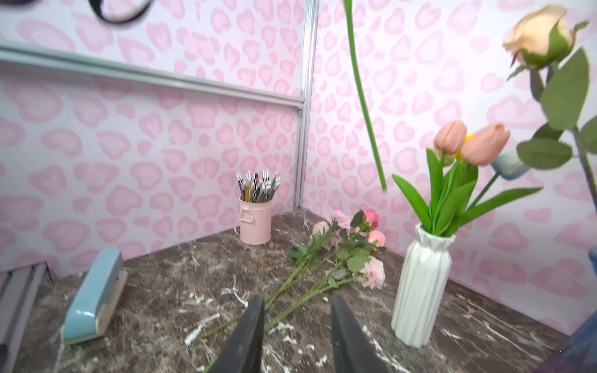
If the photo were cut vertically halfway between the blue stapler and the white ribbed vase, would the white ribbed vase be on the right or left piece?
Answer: right
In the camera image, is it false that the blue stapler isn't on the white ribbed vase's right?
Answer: no
